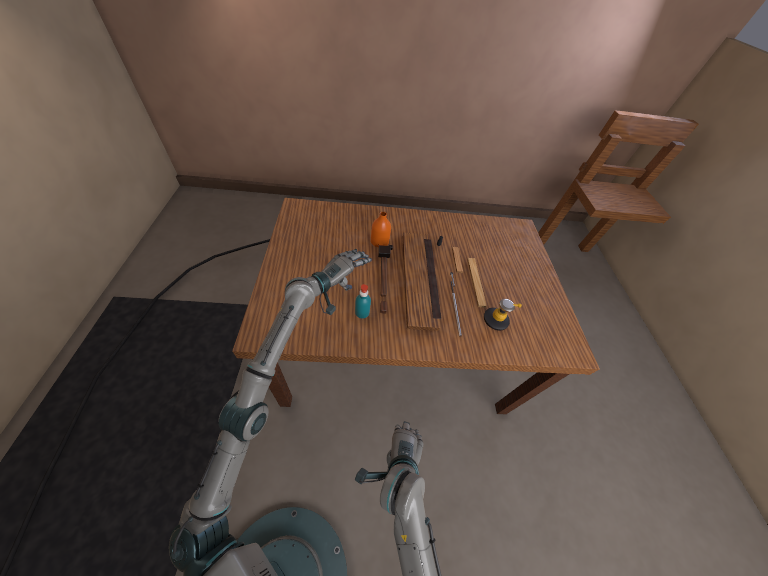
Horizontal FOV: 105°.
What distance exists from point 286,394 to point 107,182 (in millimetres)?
1890

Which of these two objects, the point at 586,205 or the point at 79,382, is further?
the point at 586,205

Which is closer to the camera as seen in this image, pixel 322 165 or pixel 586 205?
pixel 586 205

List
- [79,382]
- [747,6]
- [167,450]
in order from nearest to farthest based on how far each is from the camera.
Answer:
1. [167,450]
2. [79,382]
3. [747,6]

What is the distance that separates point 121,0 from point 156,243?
4.919 feet

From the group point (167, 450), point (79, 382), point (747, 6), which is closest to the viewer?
point (167, 450)

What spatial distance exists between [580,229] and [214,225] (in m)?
3.444

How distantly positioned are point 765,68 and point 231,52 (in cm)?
326.4

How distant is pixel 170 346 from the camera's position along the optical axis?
6.019 ft

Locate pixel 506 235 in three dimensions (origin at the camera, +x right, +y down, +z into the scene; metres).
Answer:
(0.662, -0.284, 1.613)

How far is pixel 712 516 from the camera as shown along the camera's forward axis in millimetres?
1593

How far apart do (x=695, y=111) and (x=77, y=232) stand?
4.148m

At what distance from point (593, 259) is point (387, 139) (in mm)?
2153

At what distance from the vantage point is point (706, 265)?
1.960 metres

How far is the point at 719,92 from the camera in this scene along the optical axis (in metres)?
1.953

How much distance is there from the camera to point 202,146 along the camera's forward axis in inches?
99.27

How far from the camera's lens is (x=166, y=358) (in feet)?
5.865

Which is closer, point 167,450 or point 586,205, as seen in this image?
point 167,450

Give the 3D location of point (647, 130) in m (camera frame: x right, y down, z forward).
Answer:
(1.742, -1.041, 1.974)

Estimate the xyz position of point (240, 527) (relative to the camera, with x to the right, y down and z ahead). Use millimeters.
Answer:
(-657, 1097, 1368)

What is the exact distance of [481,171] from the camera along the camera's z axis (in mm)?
2692

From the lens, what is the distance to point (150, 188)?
2.400m

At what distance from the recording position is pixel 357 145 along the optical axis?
2.509 meters
